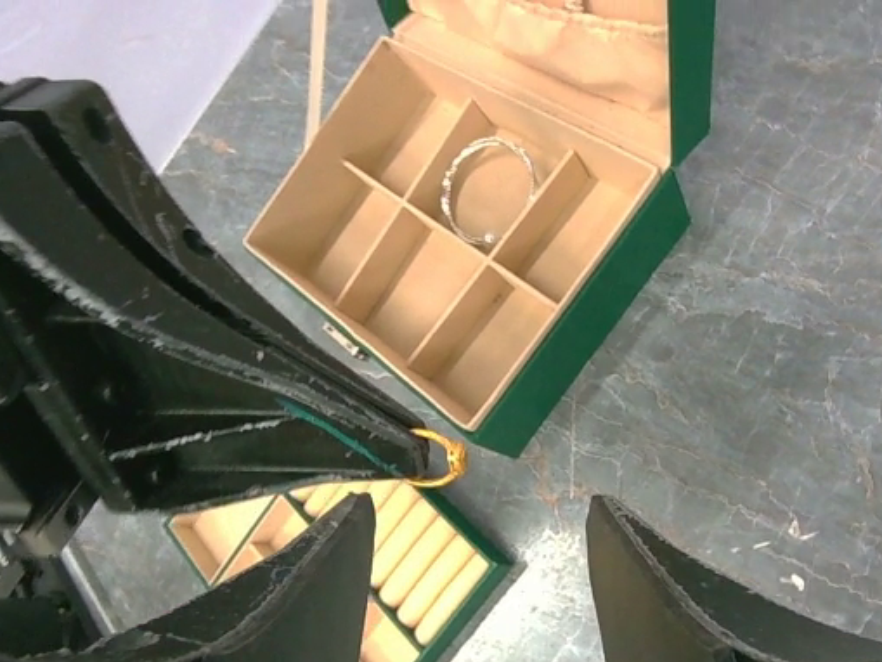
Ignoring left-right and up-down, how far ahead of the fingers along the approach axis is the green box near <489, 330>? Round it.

0.24 meters

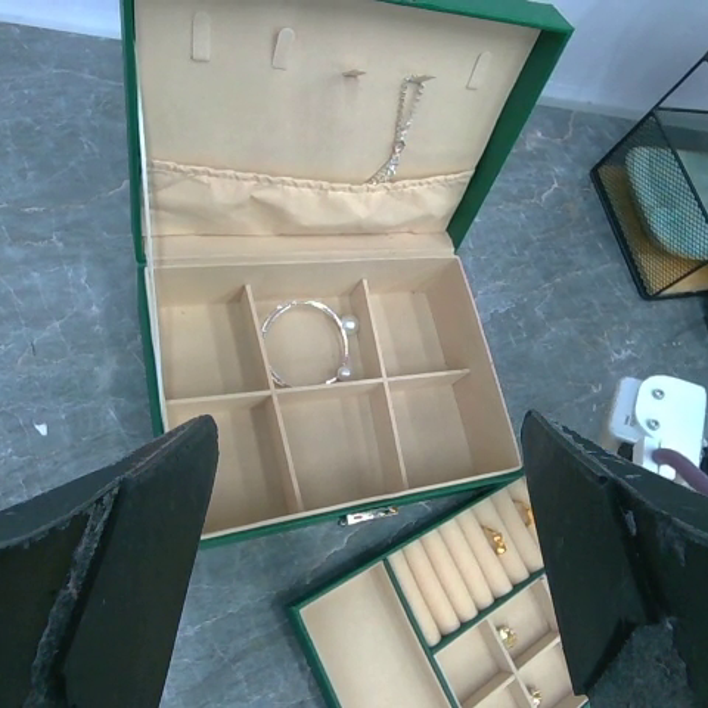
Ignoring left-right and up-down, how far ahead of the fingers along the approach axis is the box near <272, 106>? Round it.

0.22 meters

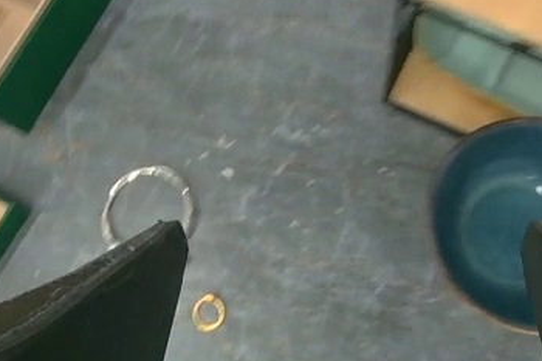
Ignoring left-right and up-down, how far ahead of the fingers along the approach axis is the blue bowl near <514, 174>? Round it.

0.19 meters

